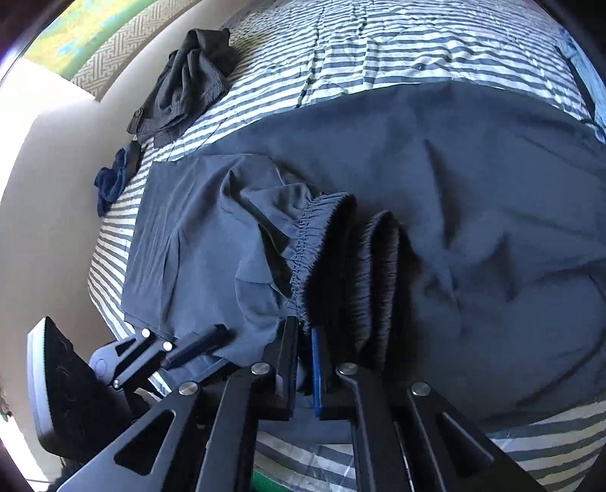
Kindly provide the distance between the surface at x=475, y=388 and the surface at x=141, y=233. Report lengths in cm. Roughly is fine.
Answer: 43 cm
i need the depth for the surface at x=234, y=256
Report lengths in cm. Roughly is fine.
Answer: 19 cm
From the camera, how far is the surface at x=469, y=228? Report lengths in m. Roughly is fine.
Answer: 0.11 m
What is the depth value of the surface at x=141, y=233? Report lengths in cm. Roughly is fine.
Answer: 30 cm
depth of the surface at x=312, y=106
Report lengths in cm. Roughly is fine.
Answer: 18 cm
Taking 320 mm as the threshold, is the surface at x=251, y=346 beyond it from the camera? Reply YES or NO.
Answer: NO
